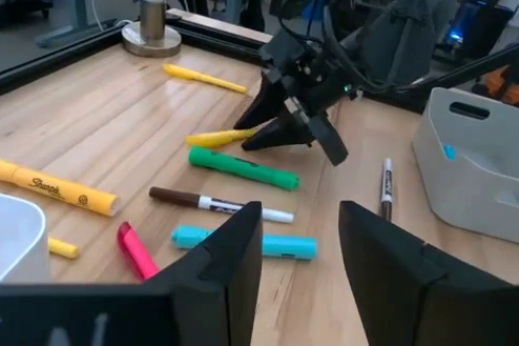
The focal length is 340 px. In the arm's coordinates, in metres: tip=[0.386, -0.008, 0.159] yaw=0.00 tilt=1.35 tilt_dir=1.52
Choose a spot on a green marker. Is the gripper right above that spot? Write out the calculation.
Green marker: pixel (203, 157)
Where the gripper would land: below the image
Error right in the image: about -0.056 m
Error up in the image: about 0.227 m
Image right, in the arm's axes = (cos(yaw), sin(yaw)) = (cos(0.00), sin(0.00)) = (1.000, 0.000)
Image up, in the arm's axes = (-sin(yaw), cos(yaw)) = (0.000, 1.000)
Move = error right * image right + error up * image up = -0.056 * (1.000, 0.000) + 0.227 * (0.000, 1.000) = (-0.056, 0.227) m
Target = tip + move = (0.386, -0.008) + (-0.056, 0.227) = (0.330, 0.219) m
Distance to move = sqrt((-0.056)^2 + 0.227^2) = 0.234 m
Lined up (within 0.02 m)? 0.234 >= 0.02, so no
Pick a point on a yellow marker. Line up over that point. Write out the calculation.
Yellow marker: pixel (63, 189)
Where the gripper would land: below the image
Error right in the image: about -0.164 m
Error up in the image: about 0.150 m
Image right, in the arm's axes = (cos(yaw), sin(yaw)) = (cos(0.00), sin(0.00)) = (1.000, 0.000)
Image up, in the arm's axes = (-sin(yaw), cos(yaw)) = (0.000, 1.000)
Move = error right * image right + error up * image up = -0.164 * (1.000, 0.000) + 0.150 * (0.000, 1.000) = (-0.164, 0.150) m
Target = tip + move = (0.386, -0.008) + (-0.164, 0.150) = (0.222, 0.142) m
Distance to move = sqrt((-0.164)^2 + 0.150^2) = 0.222 m
Lined up before the move (within 0.02 m)? 0.222 >= 0.02, so no
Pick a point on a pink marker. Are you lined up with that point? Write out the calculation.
Pink marker: pixel (130, 245)
Where the gripper would land: below the image
Error right in the image: about -0.092 m
Error up in the image: about 0.106 m
Image right, in the arm's axes = (cos(yaw), sin(yaw)) = (cos(0.00), sin(0.00)) = (1.000, 0.000)
Image up, in the arm's axes = (-sin(yaw), cos(yaw)) = (0.000, 1.000)
Move = error right * image right + error up * image up = -0.092 * (1.000, 0.000) + 0.106 * (0.000, 1.000) = (-0.092, 0.106) m
Target = tip + move = (0.386, -0.008) + (-0.092, 0.106) = (0.294, 0.098) m
Distance to move = sqrt((-0.092)^2 + 0.106^2) = 0.140 m
Lined up (within 0.02 m)? 0.140 >= 0.02, so no
